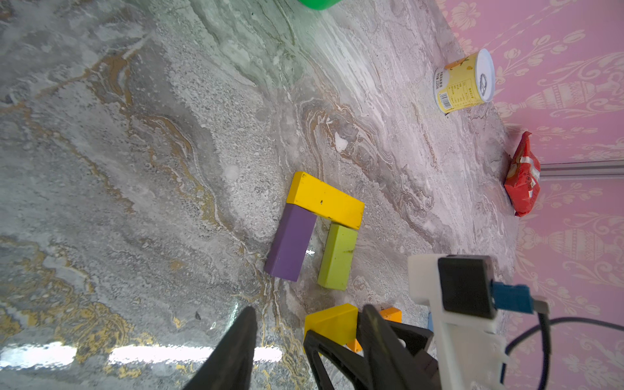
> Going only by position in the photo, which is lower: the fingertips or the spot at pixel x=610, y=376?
The spot at pixel x=610, y=376
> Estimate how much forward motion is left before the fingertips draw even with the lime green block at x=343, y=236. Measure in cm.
About 12.3cm
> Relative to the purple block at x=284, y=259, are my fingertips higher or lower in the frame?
Lower
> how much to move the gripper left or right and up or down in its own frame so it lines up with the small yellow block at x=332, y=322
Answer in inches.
0.9in to the right / 4.2in down
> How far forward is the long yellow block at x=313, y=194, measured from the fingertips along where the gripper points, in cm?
About 12.2cm
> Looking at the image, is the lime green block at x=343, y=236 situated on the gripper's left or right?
Right
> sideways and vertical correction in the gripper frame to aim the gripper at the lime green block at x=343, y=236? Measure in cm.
3.6cm to the right / 5.5cm down
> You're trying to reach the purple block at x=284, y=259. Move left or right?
Left
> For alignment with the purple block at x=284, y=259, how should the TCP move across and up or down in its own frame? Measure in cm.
2.1cm to the left / 4.7cm down
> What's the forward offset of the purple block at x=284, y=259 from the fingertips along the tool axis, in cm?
About 8.3cm
